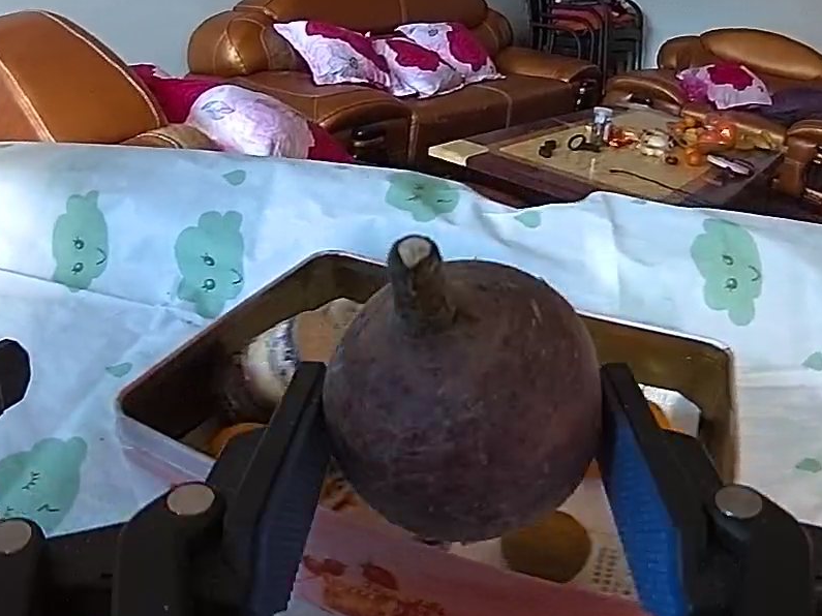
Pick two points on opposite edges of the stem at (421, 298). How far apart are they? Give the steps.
Real size ~ 1.5 cm
Opposite edges: (407, 237), (430, 333)
Size in pixels = sqrt((430 - 407)**2 + (333 - 237)**2) = 99 px
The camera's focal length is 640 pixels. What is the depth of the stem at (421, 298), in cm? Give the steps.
Distance = focal length * real size / size in pixels = 640 * 1.5 / 99 = 9.7 cm
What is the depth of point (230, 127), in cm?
133.4
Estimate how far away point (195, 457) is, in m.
0.17
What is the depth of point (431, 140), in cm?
247.6
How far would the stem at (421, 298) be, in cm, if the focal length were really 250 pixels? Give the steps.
Distance = focal length * real size / size in pixels = 250 * 1.5 / 99 = 3.8 cm
